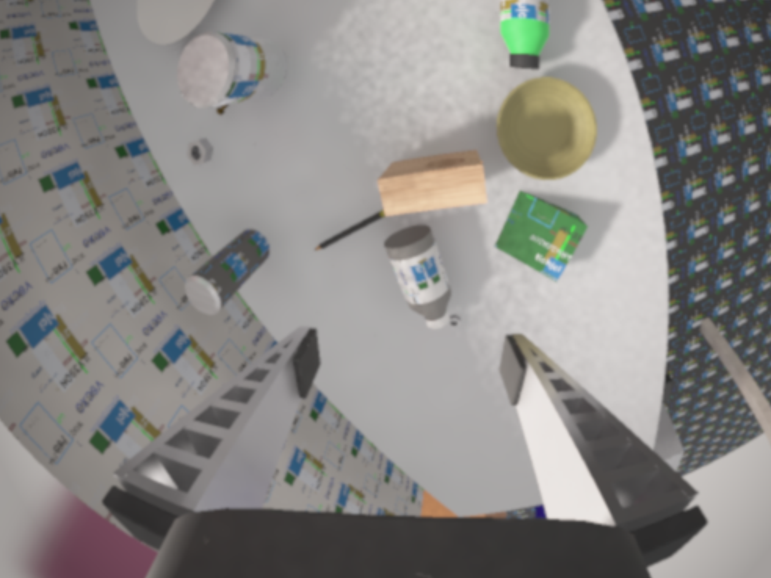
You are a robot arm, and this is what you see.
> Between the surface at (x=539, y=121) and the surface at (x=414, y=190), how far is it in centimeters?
15.9
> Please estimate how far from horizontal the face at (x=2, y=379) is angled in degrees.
90
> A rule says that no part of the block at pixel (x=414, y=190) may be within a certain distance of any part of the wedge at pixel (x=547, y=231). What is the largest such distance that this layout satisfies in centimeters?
4.5
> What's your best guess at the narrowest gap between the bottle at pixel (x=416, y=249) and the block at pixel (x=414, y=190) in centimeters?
4.1
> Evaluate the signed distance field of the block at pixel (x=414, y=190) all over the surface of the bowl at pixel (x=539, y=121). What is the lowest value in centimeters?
2.3
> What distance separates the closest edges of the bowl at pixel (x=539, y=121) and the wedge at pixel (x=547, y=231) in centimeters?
3.1
